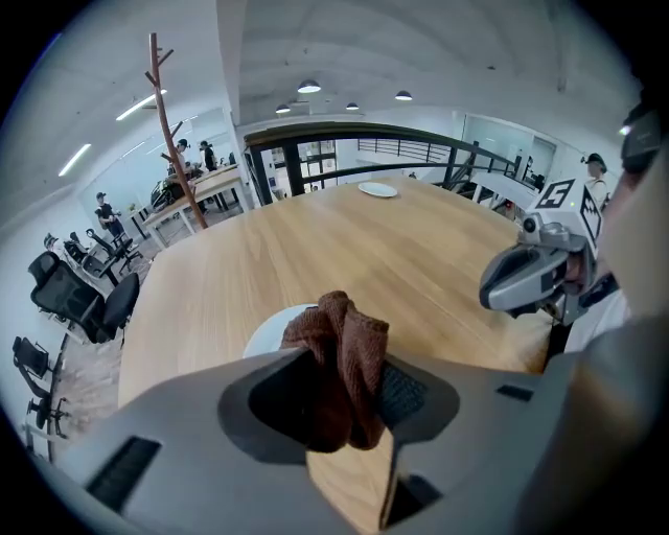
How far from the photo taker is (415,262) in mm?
286

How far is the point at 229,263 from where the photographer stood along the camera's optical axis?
31.6 centimetres

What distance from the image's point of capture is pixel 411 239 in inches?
13.28

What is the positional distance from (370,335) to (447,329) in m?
0.18

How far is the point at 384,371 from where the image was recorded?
0.267 feet

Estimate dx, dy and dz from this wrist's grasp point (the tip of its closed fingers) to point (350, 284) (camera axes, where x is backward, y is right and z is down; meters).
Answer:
(-0.148, 0.017, -0.027)

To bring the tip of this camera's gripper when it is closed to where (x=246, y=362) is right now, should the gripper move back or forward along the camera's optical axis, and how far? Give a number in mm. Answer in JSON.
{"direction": "back", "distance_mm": 35}

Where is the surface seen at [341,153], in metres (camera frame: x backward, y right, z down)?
(-4.981, 0.215, -4.208)

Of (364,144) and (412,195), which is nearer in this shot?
(412,195)

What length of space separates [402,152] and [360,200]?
5533 mm

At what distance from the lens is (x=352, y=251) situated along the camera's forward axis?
12.56 inches

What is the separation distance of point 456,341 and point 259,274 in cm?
34.4

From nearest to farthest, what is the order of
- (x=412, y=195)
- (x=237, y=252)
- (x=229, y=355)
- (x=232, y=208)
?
(x=229, y=355)
(x=237, y=252)
(x=412, y=195)
(x=232, y=208)

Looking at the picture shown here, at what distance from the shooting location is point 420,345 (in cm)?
18.0

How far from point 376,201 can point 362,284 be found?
0.35 metres

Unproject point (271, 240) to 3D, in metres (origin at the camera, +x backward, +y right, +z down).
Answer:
(-0.364, -0.156, -0.068)

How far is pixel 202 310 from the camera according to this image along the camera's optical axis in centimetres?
23.0

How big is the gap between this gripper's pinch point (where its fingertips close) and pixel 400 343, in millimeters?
116

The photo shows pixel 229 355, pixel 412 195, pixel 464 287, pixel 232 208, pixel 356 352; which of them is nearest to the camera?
pixel 356 352

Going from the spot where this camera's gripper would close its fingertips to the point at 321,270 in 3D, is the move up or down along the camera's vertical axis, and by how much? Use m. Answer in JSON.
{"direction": "up", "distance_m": 0.051}

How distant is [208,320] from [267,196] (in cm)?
60.1

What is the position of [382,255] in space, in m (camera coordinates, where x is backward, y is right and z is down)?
(-0.305, 0.093, -0.026)

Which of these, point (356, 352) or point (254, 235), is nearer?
point (356, 352)

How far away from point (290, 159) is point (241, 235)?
16.85 inches

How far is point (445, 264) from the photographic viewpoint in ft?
0.91

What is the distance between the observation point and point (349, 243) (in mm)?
336

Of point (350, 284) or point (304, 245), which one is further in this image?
point (304, 245)
